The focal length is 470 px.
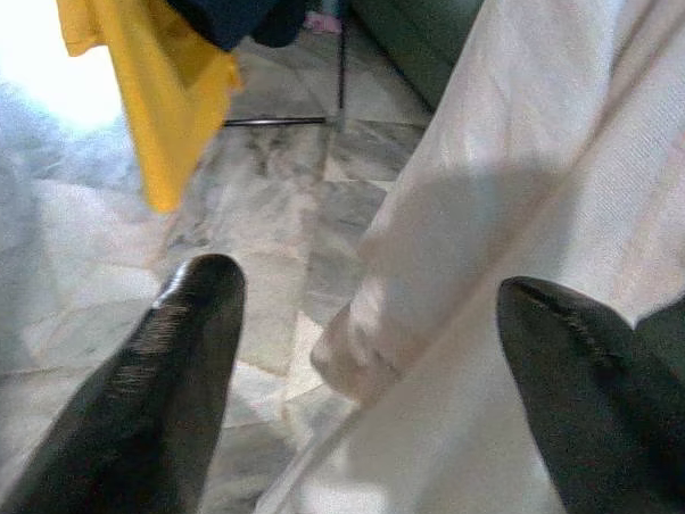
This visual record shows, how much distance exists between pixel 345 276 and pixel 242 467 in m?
0.409

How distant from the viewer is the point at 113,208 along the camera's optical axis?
0.963m

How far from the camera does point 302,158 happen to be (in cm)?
118.3

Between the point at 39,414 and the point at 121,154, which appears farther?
the point at 121,154

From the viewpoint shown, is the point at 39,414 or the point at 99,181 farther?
the point at 99,181

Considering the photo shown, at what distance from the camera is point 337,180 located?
114.8cm

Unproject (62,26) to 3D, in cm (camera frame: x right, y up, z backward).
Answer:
(-33.9, 27.9, -55.0)

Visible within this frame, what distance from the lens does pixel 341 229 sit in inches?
40.88

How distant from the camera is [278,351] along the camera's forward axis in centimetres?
82.4

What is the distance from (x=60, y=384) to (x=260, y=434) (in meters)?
0.333

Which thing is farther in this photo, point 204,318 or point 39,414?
point 39,414

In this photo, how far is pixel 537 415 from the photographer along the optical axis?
0.276 ft

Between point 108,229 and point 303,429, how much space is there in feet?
1.841

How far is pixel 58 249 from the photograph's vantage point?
881 millimetres

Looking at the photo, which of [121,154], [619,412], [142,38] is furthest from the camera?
[121,154]

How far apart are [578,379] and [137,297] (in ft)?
2.893

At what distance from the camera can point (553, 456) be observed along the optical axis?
77 mm

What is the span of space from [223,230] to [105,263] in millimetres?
235

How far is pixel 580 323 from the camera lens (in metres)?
0.073

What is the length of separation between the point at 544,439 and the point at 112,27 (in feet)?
2.158

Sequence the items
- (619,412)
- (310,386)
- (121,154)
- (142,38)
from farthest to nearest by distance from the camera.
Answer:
1. (121,154)
2. (310,386)
3. (142,38)
4. (619,412)

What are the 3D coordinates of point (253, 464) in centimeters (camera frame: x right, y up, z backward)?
(-13.8, -32.0, -70.3)

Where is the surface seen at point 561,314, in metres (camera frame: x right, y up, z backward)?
(0.037, -0.010, -0.077)
